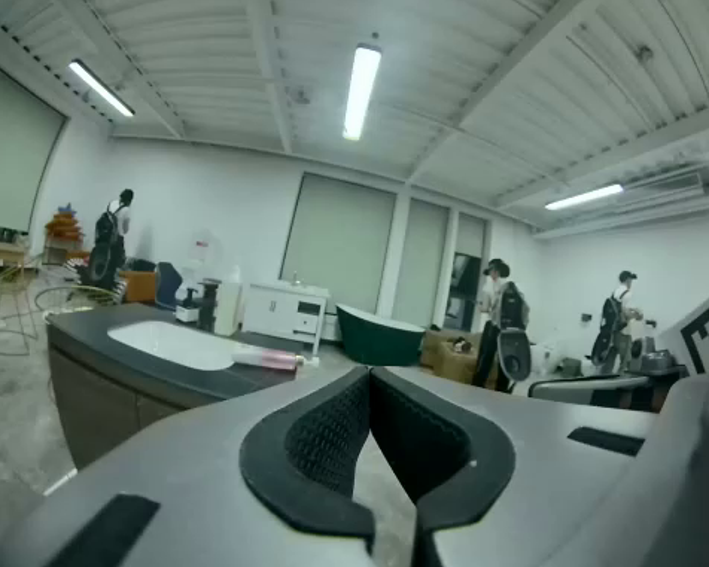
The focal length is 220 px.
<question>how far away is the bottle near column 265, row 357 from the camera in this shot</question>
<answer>64 centimetres.</answer>
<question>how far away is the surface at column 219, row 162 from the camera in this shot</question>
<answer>309 centimetres.</answer>
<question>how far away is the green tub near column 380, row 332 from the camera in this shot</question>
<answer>283 centimetres.</answer>
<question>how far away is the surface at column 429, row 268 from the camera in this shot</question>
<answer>375 centimetres.</answer>
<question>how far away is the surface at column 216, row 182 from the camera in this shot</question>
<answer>310 centimetres.</answer>
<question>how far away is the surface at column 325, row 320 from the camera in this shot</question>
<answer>340 centimetres.</answer>
